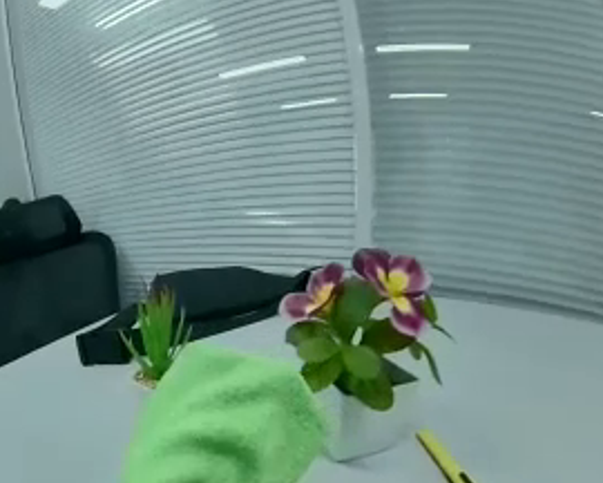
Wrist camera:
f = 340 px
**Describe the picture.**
A green cloth is in front of two small potted plants on a white table, with a black item behind them, a dark chair to the left and window blinds in the background.

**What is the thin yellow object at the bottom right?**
Possibly a pen, marker or utility knife

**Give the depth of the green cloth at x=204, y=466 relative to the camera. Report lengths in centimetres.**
around 8.7 centimeters

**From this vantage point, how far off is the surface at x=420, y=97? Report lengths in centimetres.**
around 72.1 centimeters

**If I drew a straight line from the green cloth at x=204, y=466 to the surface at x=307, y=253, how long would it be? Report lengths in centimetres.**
around 72.2 centimeters

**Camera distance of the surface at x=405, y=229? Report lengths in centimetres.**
around 75.8 centimeters

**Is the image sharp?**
No, the image is somewhat soft and blurry, though the scene is well lit.

